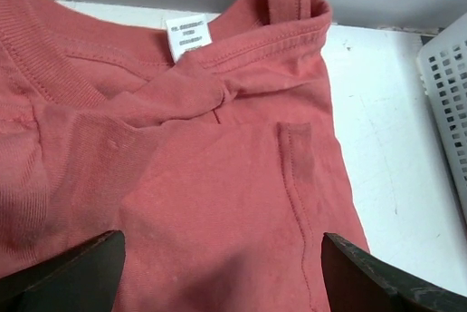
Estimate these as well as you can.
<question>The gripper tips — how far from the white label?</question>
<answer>0.108 m</answer>
